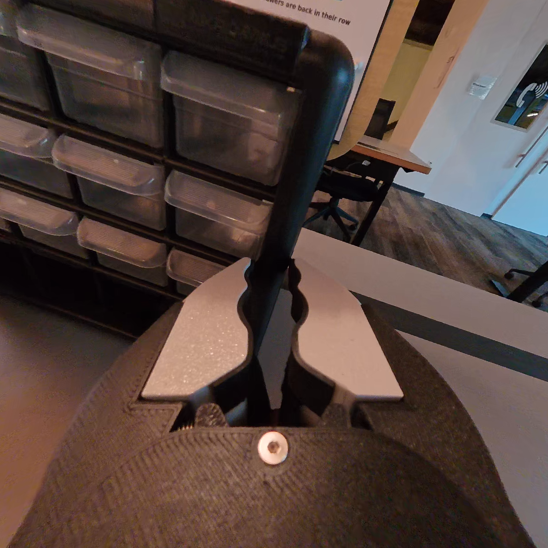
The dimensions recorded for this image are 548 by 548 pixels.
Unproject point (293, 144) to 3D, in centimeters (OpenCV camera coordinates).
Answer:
(0.8, -4.9, 9.5)

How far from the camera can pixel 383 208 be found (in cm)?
313.6

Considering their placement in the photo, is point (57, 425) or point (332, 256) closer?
point (57, 425)

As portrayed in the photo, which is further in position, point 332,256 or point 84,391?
point 332,256

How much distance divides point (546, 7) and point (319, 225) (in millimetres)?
3641

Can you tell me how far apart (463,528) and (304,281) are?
0.261ft

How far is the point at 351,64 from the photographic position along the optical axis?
0.275 feet

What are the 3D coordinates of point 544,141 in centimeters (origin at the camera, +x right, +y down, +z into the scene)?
(363.0, -178.0, 334.1)

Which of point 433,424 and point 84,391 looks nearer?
point 433,424

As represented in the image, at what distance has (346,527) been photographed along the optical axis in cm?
4.0

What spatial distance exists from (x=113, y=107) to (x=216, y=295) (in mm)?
100

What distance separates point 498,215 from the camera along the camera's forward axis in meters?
3.978

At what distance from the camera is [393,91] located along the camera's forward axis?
4.475 metres

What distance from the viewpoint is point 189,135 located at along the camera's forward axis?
11.3cm

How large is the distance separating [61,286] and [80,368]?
7.4 cm

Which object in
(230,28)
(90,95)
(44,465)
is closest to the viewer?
(230,28)

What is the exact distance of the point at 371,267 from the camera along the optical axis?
418mm

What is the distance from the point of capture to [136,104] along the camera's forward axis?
11.0cm

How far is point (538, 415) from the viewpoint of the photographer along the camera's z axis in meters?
0.259

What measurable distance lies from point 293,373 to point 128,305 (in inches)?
7.23

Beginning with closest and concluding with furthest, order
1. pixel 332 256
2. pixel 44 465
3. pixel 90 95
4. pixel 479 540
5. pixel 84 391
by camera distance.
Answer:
pixel 479 540
pixel 90 95
pixel 44 465
pixel 84 391
pixel 332 256

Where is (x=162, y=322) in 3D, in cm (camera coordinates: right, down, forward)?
(-3.8, 1.7, 8.5)

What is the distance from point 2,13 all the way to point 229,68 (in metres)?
0.096
